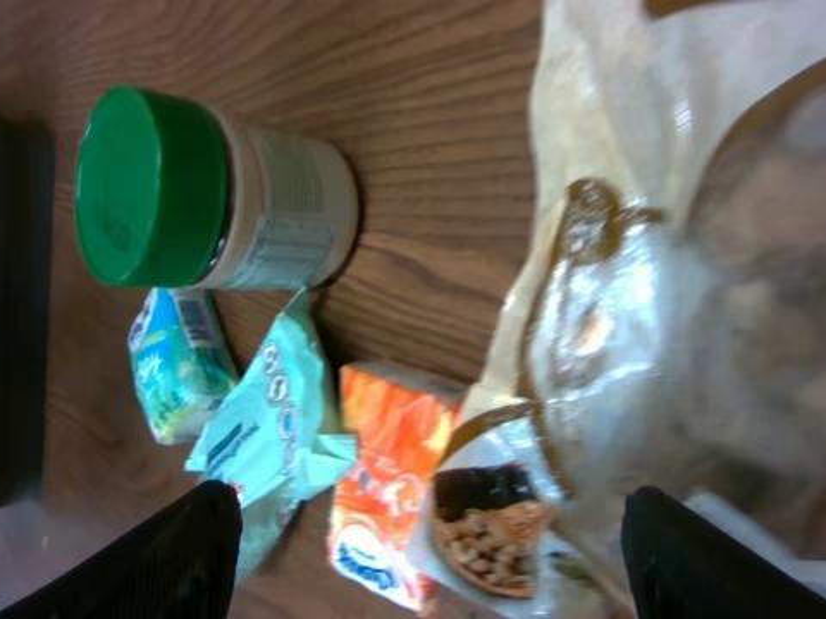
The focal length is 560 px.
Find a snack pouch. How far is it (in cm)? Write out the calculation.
Location: (183, 367)
Endpoints: (134, 377), (225, 346)
Size in pixels = √((225 − 134)² + (377 − 346)²) = 96 px
Physical size ≈ 4.8 cm
Depth = focal length × physical size / size in pixels = 560 × 4.8 / 96 = 28.0 cm
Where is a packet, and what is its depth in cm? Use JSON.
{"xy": [274, 449], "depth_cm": 21.4}
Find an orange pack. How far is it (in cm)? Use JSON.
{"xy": [400, 404], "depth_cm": 18.3}
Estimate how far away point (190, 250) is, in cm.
17.7
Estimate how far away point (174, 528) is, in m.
0.074
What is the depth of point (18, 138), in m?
0.439
